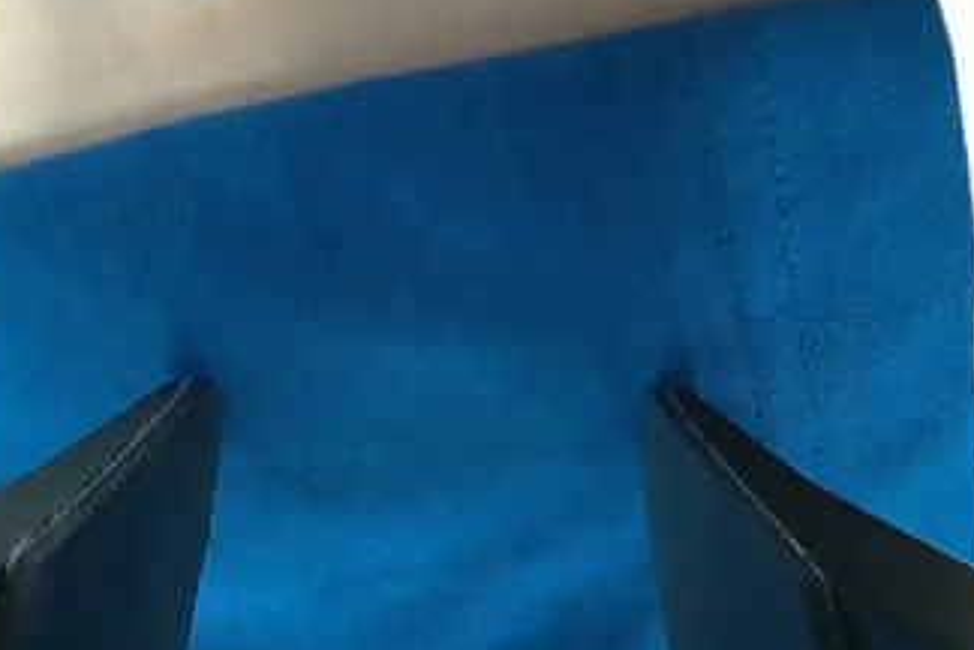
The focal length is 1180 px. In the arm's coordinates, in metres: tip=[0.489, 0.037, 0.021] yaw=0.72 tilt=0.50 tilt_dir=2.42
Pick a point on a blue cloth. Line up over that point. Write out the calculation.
Blue cloth: at (434, 281)
Where the gripper would land: (421, 413)
Offset right in the picture ≈ 0.002 m
Offset up in the picture ≈ 0.019 m
Picture right, in the arm's axes = (cos(yaw), sin(yaw)) = (cos(0.72), sin(0.72)) = (0.752, 0.659)
Picture up, in the arm's axes = (-sin(yaw), cos(yaw)) = (-0.659, 0.752)
Move = offset right * picture right + offset up * picture up = 0.002 * (0.752, 0.659) + 0.019 * (-0.659, 0.752) = (-0.011, 0.016) m
New position = tip + move = (0.489, 0.037) + (-0.011, 0.016) = (0.478, 0.053) m
Length of the move = sqrt((-0.011)^2 + 0.016^2) = 0.019 m
Already lined up (within 0.02 m)? 0.019 < 0.02, so yes
